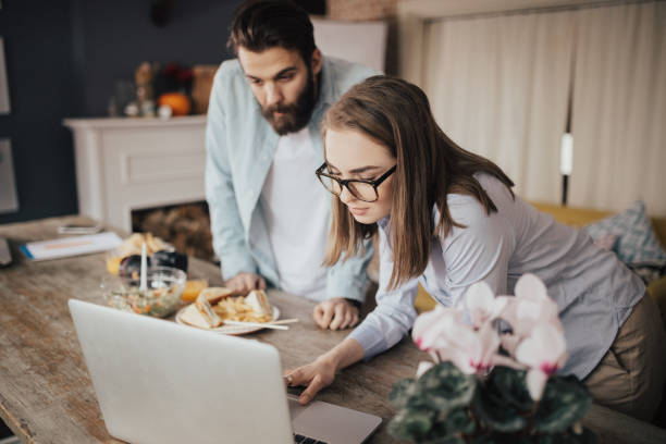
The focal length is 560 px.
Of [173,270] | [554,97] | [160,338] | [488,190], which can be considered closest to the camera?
[160,338]

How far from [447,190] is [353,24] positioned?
3.59 m

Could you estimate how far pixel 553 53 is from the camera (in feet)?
13.6

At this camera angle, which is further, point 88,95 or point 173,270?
point 88,95

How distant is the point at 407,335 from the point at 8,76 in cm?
391

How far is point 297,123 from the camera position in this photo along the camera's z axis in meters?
1.73

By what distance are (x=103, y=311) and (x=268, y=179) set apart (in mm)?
1042

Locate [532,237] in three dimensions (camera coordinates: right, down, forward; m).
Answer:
(0.44, 0.03, 1.23)

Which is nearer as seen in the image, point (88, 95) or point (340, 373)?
point (340, 373)

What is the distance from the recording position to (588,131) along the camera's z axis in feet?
13.5

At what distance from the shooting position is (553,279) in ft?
4.25

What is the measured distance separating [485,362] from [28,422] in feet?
2.91

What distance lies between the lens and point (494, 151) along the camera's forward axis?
4676mm

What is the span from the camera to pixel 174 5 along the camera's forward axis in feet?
15.5

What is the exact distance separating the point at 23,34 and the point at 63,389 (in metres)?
3.78

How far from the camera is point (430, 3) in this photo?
446cm

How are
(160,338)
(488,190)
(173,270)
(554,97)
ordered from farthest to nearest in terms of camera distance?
(554,97)
(173,270)
(488,190)
(160,338)

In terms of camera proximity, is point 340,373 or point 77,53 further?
point 77,53

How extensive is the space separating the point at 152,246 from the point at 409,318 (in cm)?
102

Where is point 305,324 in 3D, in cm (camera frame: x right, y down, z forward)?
(-8, 28, 152)

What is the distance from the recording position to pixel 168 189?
185 inches

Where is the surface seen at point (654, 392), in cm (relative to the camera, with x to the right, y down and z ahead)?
(80, 42, 138)

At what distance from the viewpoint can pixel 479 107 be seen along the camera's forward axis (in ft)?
15.4
